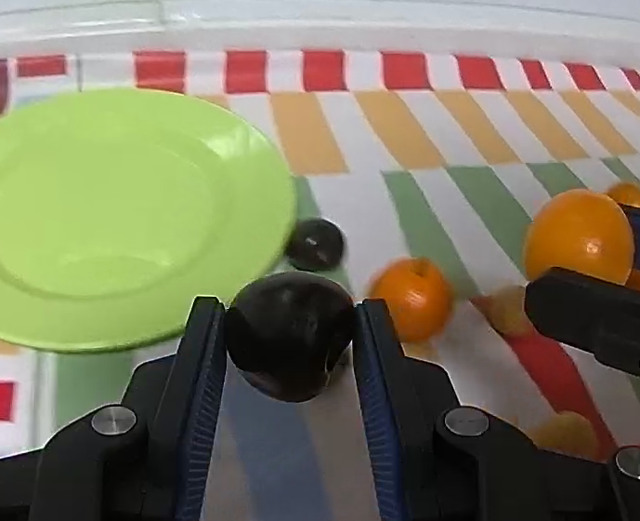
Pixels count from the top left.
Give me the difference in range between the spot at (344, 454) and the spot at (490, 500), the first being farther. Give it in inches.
6.3 inches
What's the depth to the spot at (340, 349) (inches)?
4.9 inches
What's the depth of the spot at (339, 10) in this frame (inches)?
17.5 inches
